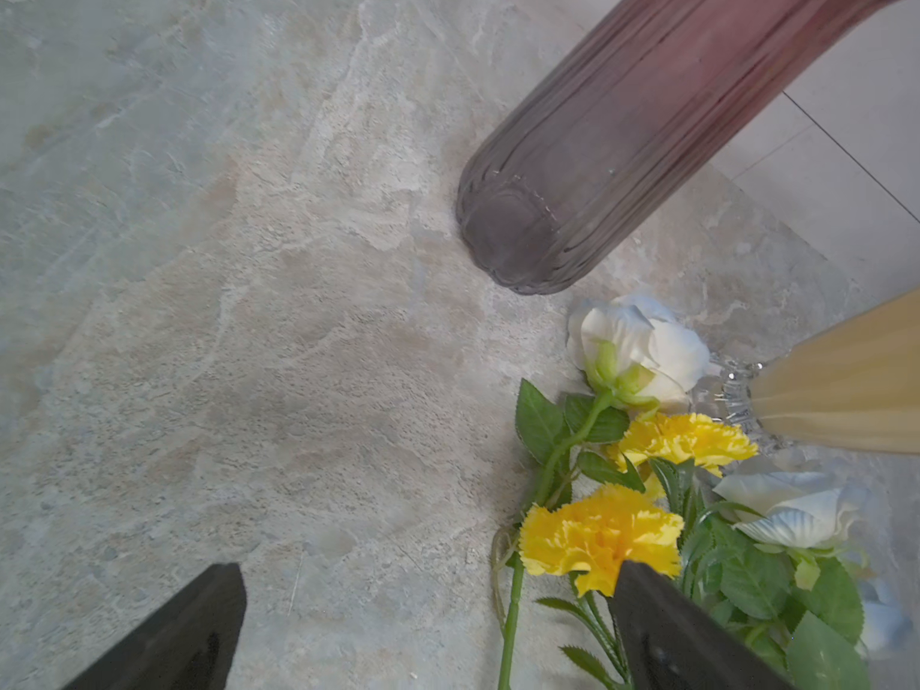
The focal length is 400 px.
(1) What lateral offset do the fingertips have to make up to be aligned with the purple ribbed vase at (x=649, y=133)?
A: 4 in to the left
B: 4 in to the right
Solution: B
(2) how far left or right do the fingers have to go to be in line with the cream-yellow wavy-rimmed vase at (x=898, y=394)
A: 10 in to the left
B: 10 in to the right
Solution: B
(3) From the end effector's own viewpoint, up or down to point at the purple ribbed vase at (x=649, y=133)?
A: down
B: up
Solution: B
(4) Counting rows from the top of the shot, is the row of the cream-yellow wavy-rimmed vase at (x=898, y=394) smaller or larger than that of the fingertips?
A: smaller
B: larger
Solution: A
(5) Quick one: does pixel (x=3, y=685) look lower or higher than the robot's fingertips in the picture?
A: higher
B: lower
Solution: B
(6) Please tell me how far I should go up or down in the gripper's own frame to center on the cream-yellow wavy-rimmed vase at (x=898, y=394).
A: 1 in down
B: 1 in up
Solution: A
